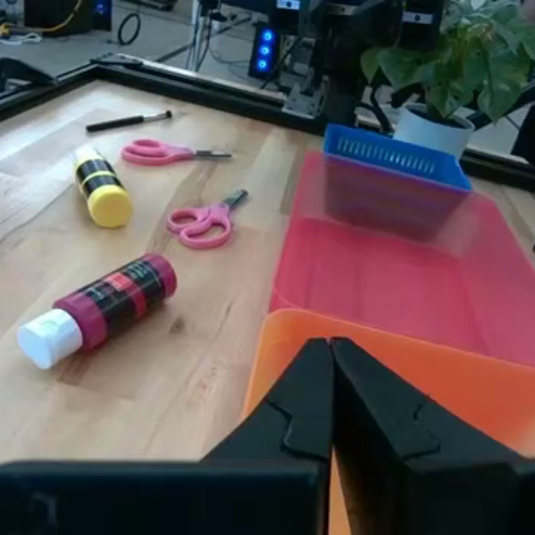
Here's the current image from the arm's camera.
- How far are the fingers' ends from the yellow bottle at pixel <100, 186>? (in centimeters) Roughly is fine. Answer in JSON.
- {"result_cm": 33}
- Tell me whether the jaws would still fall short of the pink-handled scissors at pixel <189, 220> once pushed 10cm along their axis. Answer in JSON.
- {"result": true}
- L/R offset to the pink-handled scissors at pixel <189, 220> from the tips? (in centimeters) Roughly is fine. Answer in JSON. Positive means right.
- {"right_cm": -10}
